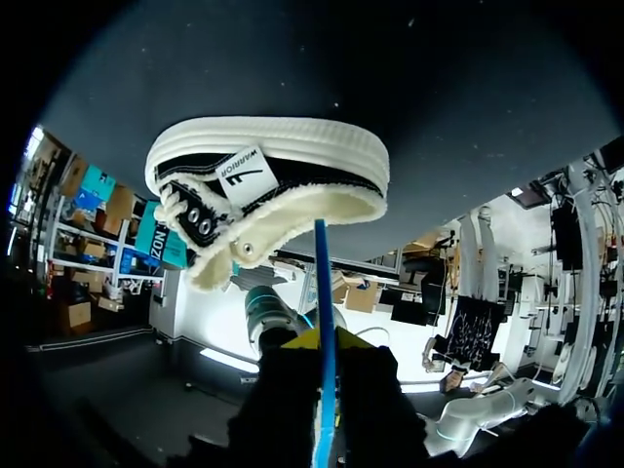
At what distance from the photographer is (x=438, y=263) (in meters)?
2.189

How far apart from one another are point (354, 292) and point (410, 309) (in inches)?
64.33

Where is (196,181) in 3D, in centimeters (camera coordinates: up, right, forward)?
(5.1, -9.7, 12.6)

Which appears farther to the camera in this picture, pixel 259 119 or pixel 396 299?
pixel 396 299

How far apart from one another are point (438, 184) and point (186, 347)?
485.3cm

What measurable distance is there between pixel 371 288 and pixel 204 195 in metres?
1.823

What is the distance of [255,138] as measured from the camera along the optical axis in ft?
0.389

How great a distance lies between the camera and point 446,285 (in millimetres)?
2108

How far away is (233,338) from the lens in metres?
3.382

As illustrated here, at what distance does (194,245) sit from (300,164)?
0.089 meters

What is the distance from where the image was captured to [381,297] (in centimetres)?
312.2

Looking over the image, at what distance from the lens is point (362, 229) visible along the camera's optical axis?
350 millimetres

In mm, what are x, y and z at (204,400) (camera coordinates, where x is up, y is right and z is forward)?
(-3052, -2446, 2755)

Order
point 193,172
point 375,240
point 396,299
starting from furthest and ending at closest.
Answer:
1. point 396,299
2. point 375,240
3. point 193,172

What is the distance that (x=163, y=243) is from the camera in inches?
15.41

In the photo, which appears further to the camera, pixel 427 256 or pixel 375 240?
pixel 427 256

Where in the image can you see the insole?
(322, 283)

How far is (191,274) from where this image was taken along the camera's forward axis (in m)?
0.123
